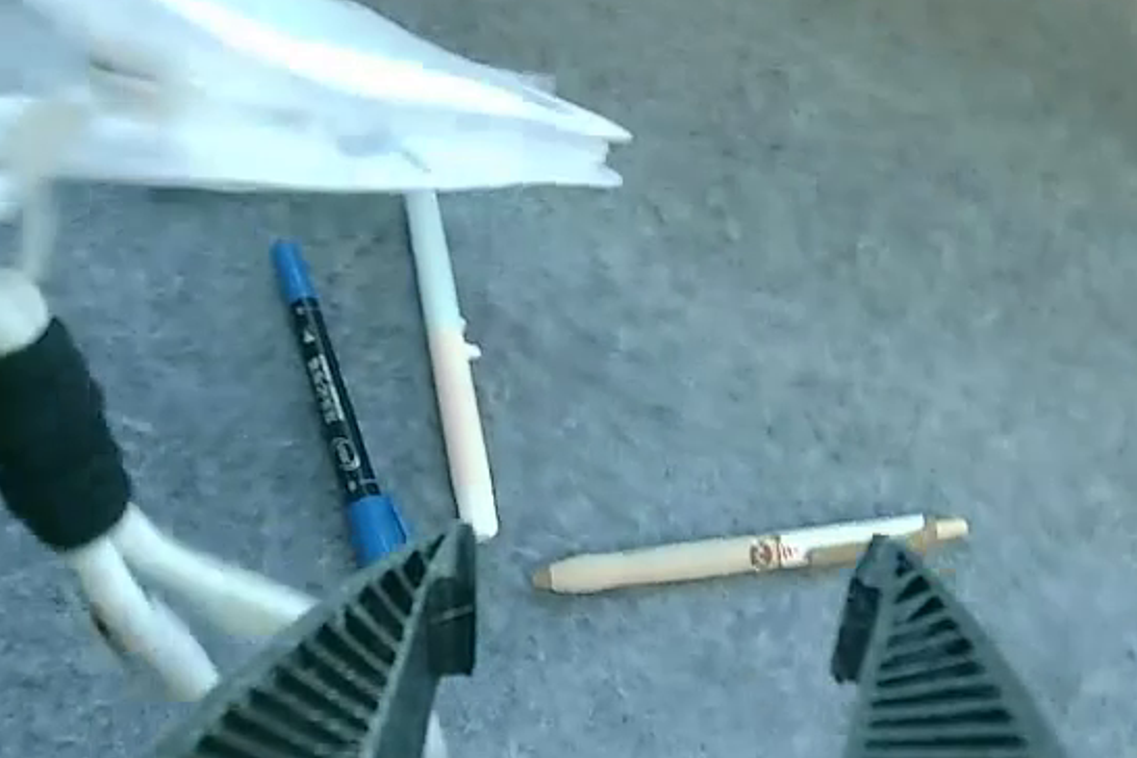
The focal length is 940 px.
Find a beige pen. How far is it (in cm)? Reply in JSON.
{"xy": [752, 550], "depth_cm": 29.7}
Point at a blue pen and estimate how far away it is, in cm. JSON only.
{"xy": [325, 402], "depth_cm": 30.0}
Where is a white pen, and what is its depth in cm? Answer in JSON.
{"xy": [446, 369], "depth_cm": 30.8}
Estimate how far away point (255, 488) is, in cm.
29.2
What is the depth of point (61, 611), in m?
0.270
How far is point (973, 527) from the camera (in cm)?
31.9
